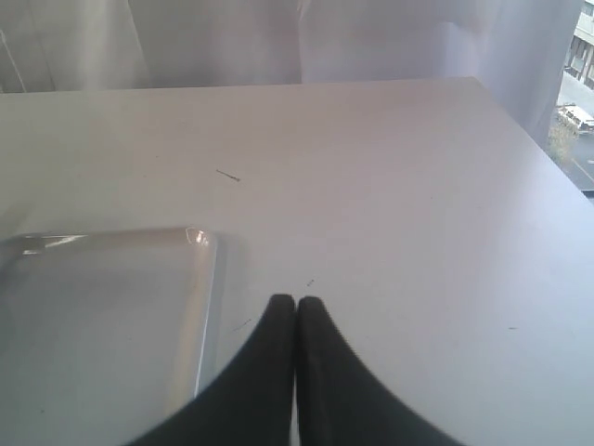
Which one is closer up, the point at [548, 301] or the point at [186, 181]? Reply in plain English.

Between the point at [548, 301] and the point at [186, 181], the one closer to the camera is the point at [548, 301].

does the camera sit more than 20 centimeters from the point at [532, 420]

Yes.

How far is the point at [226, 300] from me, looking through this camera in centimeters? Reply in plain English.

Relative to the camera, the point at [226, 300] sits at a depth of 34.5 centimeters.

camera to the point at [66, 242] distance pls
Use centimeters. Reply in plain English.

The distance between the lens and the point at [66, 242] is 41.2 centimeters.

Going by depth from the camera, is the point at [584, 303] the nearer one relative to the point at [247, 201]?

Yes.

